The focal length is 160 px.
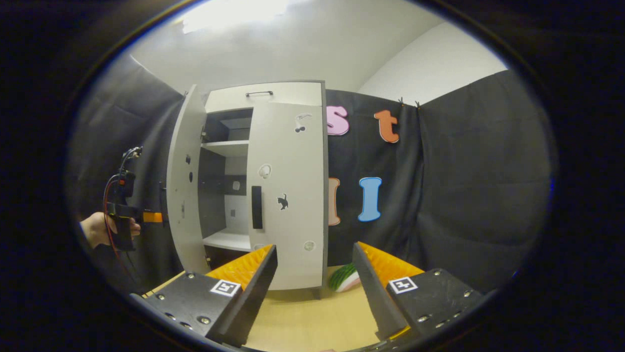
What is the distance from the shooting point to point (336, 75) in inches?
86.03

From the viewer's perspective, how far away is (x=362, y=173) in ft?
3.193

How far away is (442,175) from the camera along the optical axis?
81.7cm

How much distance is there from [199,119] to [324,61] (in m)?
2.244

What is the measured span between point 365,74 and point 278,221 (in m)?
2.833

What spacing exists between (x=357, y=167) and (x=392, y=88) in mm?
1520

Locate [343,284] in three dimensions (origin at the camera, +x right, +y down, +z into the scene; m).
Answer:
(0.158, 0.615, 0.616)

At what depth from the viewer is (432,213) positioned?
0.853m

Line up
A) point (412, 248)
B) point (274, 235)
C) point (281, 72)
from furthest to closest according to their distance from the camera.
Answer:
point (281, 72)
point (412, 248)
point (274, 235)

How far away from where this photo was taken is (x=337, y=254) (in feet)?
3.056

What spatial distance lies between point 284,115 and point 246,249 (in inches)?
24.07

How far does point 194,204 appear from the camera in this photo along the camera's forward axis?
1.608 feet

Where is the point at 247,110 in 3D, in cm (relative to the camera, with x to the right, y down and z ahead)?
(-27.3, -31.7, 58.2)

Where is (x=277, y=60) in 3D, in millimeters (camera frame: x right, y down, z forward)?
(-511, -1933, 1713)

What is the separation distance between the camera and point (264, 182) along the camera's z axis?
501mm

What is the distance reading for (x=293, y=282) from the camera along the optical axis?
48.8cm

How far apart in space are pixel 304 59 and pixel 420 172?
88.88 inches

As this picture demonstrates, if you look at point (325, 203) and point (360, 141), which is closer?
point (325, 203)

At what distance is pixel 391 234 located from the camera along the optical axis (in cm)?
96.4

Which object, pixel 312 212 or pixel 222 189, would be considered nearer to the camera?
pixel 312 212

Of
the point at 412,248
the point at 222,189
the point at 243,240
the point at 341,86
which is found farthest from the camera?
the point at 341,86

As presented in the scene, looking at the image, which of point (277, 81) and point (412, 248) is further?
point (412, 248)

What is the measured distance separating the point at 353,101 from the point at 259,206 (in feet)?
3.401
